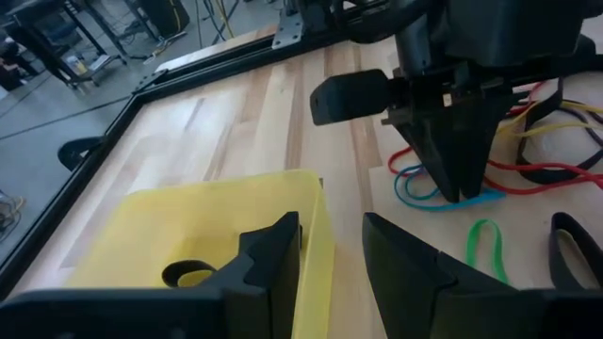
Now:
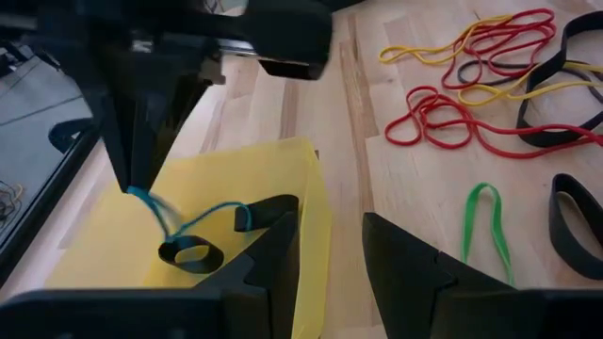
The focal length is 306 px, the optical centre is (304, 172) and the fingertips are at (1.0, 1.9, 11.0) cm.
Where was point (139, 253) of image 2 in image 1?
[143, 275]
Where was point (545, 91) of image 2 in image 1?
[542, 130]
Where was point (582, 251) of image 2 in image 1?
[580, 288]
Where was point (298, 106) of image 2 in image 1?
[303, 137]
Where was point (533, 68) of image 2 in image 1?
[531, 105]
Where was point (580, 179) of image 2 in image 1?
[578, 218]
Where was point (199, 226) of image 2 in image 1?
[203, 251]
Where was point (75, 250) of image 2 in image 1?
[83, 268]
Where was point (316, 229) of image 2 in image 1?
[319, 259]
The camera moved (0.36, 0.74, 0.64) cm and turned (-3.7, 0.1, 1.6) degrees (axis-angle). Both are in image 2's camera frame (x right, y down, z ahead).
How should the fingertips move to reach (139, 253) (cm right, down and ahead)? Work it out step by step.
Same point in image 1: (143, 275)
Lens distortion: small
Without the rotation = (143, 275) rotated by (3.7, -0.1, -1.6) degrees = (148, 258)
Shift in x = 148 - 139 = 9 px, too small to triangulate
Estimated depth ≈ 26.8 cm
Right of the camera = (x - centre x) · depth / focal length = (139 - 304) · 26.8 / 306 = -14.5 cm
Down from the camera = (y - centre y) · depth / focal length = (253 - 172) · 26.8 / 306 = 7.1 cm
From the fingertips = (right, down, depth) - fingertips = (-14.5, 7.1, 26.8) - (1.0, 1.9, 11.0) = (-15.5, 5.2, 15.8) cm
Between the fingers? no
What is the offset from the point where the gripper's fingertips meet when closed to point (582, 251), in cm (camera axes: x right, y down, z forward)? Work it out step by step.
Same point in image 1: (580, 288)
Lens distortion: small, but the shift is too small to rely on once the turn is undone
Estimated depth ≈ 15.5 cm
Right of the camera ≈ 14.3 cm
Down from the camera ≈ 4.1 cm
From the fingertips = (right, down, depth) - fingertips = (14.3, 4.1, 15.5) - (1.0, 1.9, 11.0) = (13.3, 2.2, 4.5) cm
Between the fingers? no
